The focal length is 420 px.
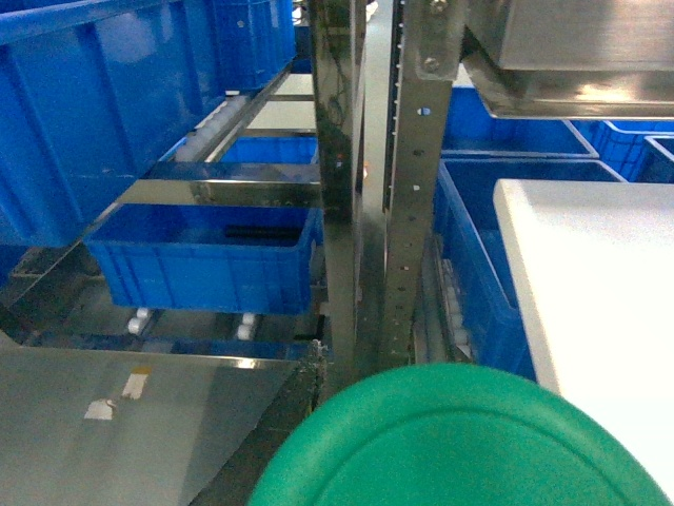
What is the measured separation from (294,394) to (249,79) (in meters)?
0.767

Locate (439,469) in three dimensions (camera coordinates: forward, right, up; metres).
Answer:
(0.067, 0.016, -0.033)

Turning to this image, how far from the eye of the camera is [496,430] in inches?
2.74

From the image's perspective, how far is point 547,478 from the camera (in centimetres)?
6.6

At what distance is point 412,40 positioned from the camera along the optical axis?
1.325ft

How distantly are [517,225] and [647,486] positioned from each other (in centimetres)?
31.4

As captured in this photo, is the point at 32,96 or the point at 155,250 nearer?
the point at 32,96

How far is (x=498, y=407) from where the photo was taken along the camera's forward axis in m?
0.072

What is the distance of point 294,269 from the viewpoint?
798mm

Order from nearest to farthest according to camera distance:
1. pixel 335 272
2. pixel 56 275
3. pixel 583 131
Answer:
pixel 335 272 < pixel 56 275 < pixel 583 131

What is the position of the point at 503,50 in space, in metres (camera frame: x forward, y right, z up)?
(0.284, 0.110, 0.145)

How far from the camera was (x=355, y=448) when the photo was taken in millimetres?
68

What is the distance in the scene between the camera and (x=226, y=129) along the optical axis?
662 millimetres

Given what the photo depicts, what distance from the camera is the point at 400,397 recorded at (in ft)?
0.241

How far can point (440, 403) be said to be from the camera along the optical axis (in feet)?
0.239

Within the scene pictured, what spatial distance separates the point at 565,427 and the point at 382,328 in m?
0.689

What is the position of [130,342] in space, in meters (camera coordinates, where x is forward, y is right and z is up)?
(0.826, -0.415, -0.154)

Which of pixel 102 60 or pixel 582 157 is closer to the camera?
pixel 102 60

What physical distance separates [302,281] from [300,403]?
75.3 cm

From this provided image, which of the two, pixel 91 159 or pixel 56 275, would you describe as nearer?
pixel 91 159

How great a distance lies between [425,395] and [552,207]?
349 mm

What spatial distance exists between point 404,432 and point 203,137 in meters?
0.625

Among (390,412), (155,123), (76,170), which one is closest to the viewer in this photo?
(390,412)
